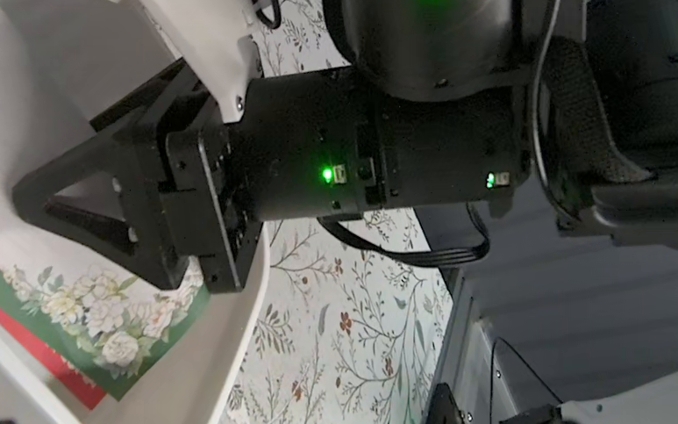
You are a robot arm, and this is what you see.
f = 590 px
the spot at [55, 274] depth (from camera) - 26 centimetres
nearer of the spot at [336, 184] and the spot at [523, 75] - the spot at [523, 75]
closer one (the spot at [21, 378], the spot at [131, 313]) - the spot at [21, 378]
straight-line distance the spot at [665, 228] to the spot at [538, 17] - 8 centimetres
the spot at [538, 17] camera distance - 18 centimetres
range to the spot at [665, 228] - 20 centimetres
